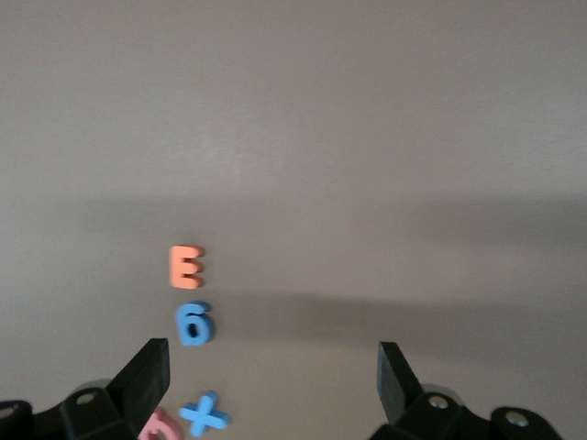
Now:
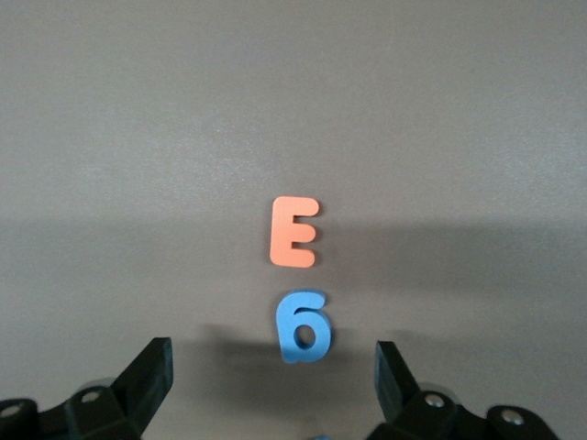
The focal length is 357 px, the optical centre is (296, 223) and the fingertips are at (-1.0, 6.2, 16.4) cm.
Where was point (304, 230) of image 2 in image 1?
[190, 266]
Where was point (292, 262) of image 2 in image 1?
[183, 285]
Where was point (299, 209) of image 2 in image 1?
[186, 254]
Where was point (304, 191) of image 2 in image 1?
[191, 241]
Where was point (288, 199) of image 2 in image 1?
[179, 248]
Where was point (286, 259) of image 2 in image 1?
[179, 284]
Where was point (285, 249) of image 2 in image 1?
[178, 278]
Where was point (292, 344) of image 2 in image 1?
[186, 334]
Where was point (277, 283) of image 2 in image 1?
[174, 298]
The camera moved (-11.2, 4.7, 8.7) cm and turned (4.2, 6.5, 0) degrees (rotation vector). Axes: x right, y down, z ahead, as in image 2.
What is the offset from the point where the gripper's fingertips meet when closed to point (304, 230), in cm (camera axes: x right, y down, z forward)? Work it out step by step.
Match in image 1: (190, 266)
Lens distortion: small
Corrected for the turn = (190, 266) rotated by (-4.2, -6.5, 0) degrees = (143, 295)
Disparity in x = 143 − 304 = -161 px
Pixels from centre = 143 − 296 = -153 px
Depth = (focal length × move right − pixels from centre × move ahead) / disparity = (357 × (-11.2) − (-153) × 8.7) / (-161) = (-3998.4 − (-1331.1)) / (-161) = -2667.3 / (-161) = 16.6 cm
Right of the camera = (x − centre x) × depth / focal length = (304 − 296) × 16.6 / 357 = 0.4 cm
Down from the camera = (y − centre y) × depth / focal length = (230 − 223) × 16.6 / 357 = 0.3 cm
From the fingertips = (right, down, depth) − fingertips = (0.4, 0.3, 16.6) − (-1.0, 6.2, 16.4) = (1.4, -5.9, 0.2) cm
Between the fingers? no
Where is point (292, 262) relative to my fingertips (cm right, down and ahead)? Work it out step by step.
Match in image 1: (183, 285)
Lens distortion: small
Corrected for the turn = (183, 285) rotated by (-4.2, -6.5, 0) degrees = (134, 316)
Disparity in x = 134 − 292 = -158 px
Pixels from centre = 134 − 296 = -162 px
Depth = (focal length × move right − pixels from centre × move ahead) / disparity = (357 × (-11.2) − (-162) × 8.7) / (-158) = (-3998.4 − (-1409.4)) / (-158) = -2589 / (-158) = 16.4 cm
Right of the camera = (x − centre x) × depth / focal length = (292 − 296) × 16.4 / 357 = -0.2 cm
Down from the camera = (y − centre y) × depth / focal length = (262 − 223) × 16.4 / 357 = 1.8 cm
From the fingertips = (right, down, depth) − fingertips = (-0.2, 1.8, 16.4) − (-1.0, 6.2, 16.4) = (0.8, -4.4, 0.0) cm
Between the fingers? no
